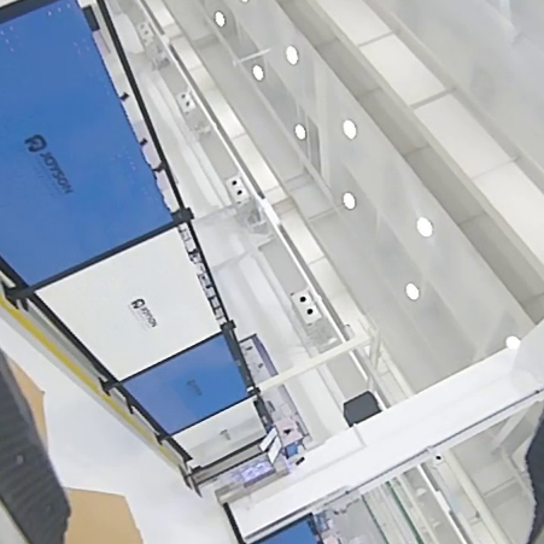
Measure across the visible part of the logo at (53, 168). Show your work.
Actual span ~ 35.1 cm
Opposite edges: (29, 135), (71, 192)
Span in the image = sqrt((71 - 29)**2 + (192 - 135)**2) = 71 px
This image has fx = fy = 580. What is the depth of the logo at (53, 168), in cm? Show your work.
Depth = focal length * actual span / span in the image = 580 * 35.1 / 71 = 286.7 cm
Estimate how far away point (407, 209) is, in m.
9.709
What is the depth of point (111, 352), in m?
4.305
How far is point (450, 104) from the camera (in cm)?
857.6
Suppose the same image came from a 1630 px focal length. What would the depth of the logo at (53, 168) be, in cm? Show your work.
Depth = focal length * actual span / span in the image = 1630 * 35.1 / 71 = 805.8 cm
